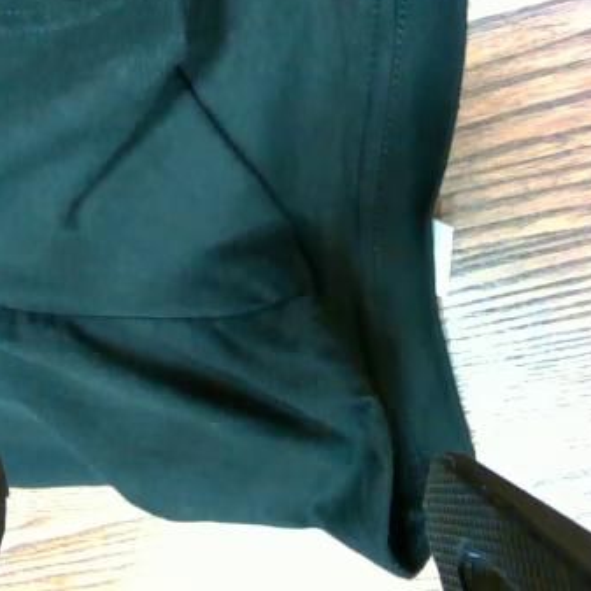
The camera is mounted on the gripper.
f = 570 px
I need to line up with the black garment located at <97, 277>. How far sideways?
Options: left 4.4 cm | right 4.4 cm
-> left 4.4 cm
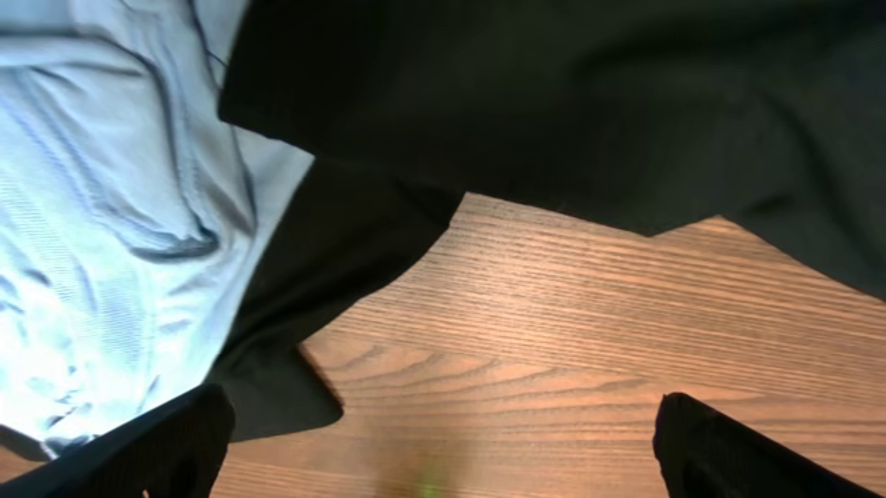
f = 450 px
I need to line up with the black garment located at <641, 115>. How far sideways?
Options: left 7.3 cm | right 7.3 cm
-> right 7.3 cm
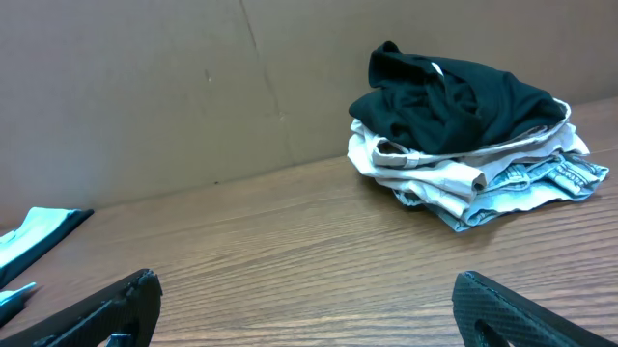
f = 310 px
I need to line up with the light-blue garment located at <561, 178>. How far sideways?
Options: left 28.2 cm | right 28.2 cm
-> right 28.2 cm
